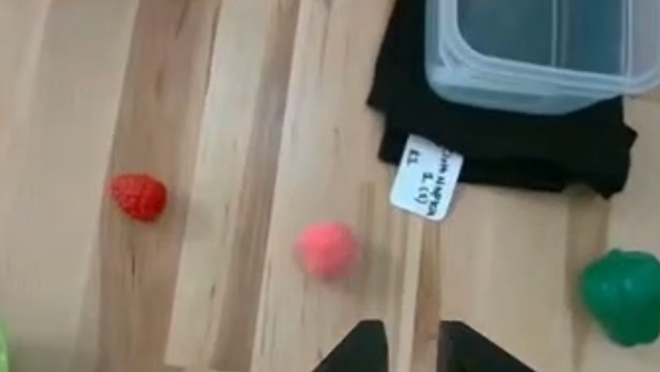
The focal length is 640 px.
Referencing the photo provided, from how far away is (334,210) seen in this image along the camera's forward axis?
1.201ft

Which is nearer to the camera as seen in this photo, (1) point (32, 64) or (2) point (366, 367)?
(2) point (366, 367)

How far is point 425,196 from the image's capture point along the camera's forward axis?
1.230 ft

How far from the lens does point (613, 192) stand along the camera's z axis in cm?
38.0

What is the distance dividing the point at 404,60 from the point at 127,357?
22.8 centimetres

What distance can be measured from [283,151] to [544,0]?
199 millimetres

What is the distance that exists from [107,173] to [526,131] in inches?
9.34

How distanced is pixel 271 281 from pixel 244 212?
0.134ft

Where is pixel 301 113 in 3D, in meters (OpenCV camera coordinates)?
(-0.016, -0.041, 0.375)

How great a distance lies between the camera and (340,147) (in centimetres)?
37.5

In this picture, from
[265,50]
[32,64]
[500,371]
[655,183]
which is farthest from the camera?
[655,183]

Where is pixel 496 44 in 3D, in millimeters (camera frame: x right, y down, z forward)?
(106, -88, 407)

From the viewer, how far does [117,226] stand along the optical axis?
0.339 m

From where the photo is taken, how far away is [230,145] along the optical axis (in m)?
0.362

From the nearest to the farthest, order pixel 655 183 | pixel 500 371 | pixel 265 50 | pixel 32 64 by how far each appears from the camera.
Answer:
pixel 500 371
pixel 32 64
pixel 265 50
pixel 655 183

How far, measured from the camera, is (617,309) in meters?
0.349

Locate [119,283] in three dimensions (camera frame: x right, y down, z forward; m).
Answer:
(-0.108, 0.051, 0.333)

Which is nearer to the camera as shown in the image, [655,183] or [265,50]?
[265,50]

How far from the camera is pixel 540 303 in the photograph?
378 mm

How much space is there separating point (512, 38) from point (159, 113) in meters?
0.222

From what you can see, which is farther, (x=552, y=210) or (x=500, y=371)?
(x=552, y=210)

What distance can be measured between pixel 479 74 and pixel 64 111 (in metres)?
0.215

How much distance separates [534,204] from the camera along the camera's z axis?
0.391 meters
